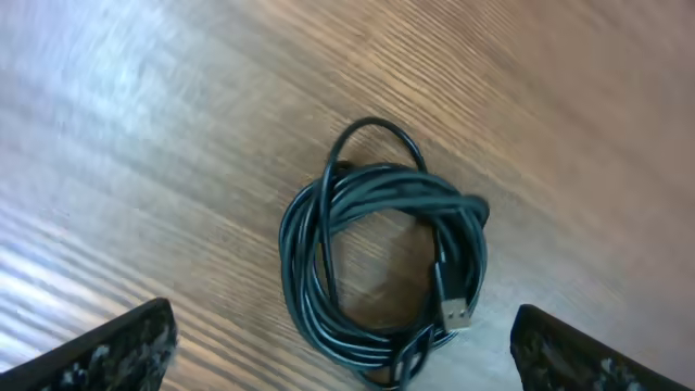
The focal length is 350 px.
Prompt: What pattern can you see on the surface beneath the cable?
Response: It has a streaky brown wood grain.

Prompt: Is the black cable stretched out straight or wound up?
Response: Wound up in a coil.

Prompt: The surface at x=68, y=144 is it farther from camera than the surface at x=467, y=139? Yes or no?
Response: No.

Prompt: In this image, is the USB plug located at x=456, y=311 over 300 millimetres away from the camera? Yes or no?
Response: No.

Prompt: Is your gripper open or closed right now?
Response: It's open.

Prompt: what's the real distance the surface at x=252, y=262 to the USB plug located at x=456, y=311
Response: 92 millimetres.

